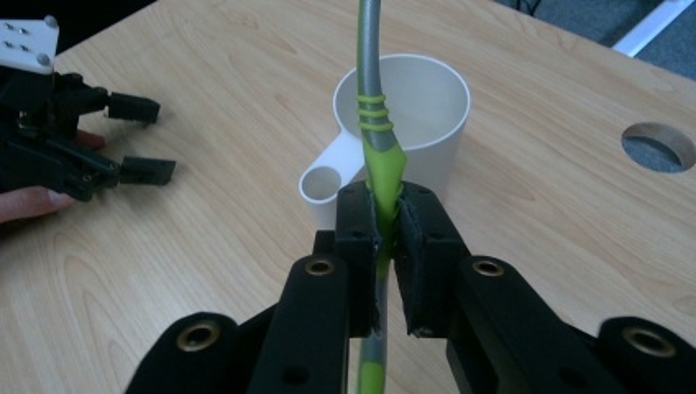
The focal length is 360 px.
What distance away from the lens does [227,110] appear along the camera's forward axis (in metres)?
0.35

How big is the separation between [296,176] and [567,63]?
0.27 metres

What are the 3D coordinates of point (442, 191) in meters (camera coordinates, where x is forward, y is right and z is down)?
(0.240, 0.064, -0.004)

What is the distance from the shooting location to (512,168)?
0.28 metres

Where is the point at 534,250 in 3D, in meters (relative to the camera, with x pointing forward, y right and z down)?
(0.245, 0.129, 0.037)

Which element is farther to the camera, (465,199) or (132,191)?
(132,191)

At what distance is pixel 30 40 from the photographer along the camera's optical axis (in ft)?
0.75

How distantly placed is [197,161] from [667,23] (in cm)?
152.1

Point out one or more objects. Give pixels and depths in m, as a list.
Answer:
- green toothbrush (378, 156): 0.091 m

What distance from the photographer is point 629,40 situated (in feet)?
3.66

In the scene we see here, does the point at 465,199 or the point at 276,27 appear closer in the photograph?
the point at 465,199

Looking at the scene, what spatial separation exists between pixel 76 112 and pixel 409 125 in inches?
10.88

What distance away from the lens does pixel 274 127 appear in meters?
0.33

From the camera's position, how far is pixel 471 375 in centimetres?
6.8

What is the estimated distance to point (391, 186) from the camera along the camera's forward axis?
0.10 metres

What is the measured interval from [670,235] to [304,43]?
1.185 feet

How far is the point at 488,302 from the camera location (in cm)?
6.1

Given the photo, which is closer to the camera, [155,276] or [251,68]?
[155,276]
